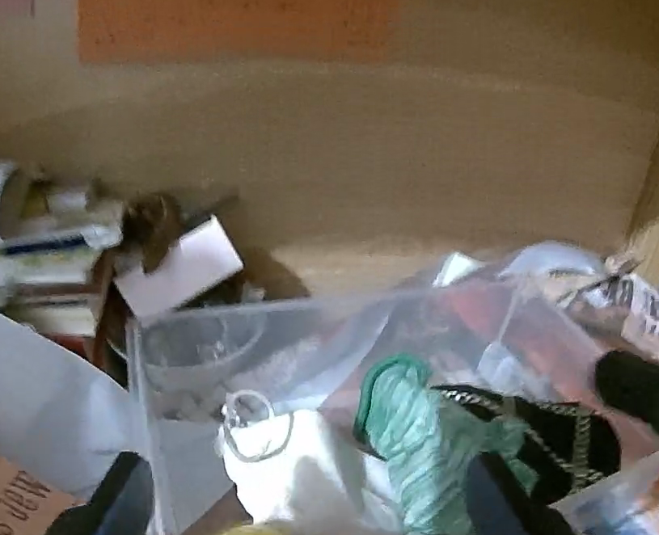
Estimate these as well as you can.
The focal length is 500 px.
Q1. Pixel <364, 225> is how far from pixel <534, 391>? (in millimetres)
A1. around 177 mm

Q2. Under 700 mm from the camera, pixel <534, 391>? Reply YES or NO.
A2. YES

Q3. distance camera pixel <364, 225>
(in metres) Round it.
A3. around 0.39 m

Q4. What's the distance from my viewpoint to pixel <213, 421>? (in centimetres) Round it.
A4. around 27 cm

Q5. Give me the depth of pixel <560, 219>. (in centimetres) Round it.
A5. around 45 cm

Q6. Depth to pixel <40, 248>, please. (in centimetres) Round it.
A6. around 21 cm

